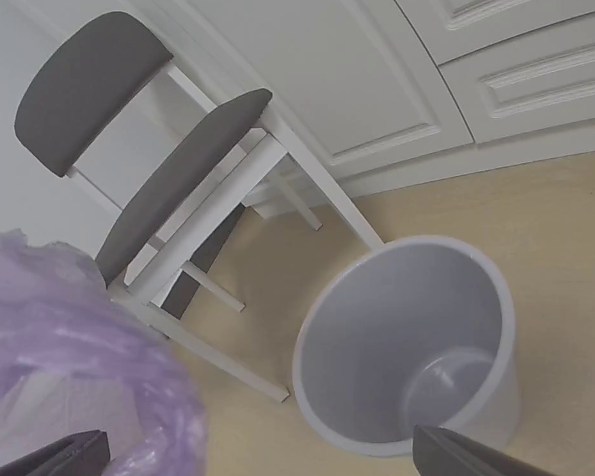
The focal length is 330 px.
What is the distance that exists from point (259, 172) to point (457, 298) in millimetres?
308

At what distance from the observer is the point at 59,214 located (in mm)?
920

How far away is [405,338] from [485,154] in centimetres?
43.9

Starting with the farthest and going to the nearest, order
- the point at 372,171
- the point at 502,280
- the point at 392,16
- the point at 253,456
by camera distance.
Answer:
the point at 372,171 > the point at 253,456 > the point at 392,16 > the point at 502,280

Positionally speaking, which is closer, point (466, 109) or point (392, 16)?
point (392, 16)

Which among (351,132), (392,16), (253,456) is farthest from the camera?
(351,132)

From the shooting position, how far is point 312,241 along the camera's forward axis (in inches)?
37.29

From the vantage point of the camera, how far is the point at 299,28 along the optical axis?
1.898 ft

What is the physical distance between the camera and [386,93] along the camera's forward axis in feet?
2.059

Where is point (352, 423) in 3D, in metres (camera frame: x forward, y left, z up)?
(0.332, -0.065, -0.201)

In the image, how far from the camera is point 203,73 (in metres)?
0.752

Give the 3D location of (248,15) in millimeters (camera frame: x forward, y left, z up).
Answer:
(585, 84, 438)

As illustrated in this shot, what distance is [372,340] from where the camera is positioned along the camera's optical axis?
0.434 metres

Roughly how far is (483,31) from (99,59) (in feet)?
2.426

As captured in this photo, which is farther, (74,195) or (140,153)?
(140,153)

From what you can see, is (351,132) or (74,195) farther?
(74,195)

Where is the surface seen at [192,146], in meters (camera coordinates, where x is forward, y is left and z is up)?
(0.506, 0.164, 0.149)

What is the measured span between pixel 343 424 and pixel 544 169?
60.7cm

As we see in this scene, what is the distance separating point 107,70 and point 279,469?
34.98 inches

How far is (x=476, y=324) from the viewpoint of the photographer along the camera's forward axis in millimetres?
389

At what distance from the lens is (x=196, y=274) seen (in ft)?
2.833

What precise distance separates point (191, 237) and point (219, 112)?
0.260 meters

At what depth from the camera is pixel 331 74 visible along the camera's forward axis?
640 mm
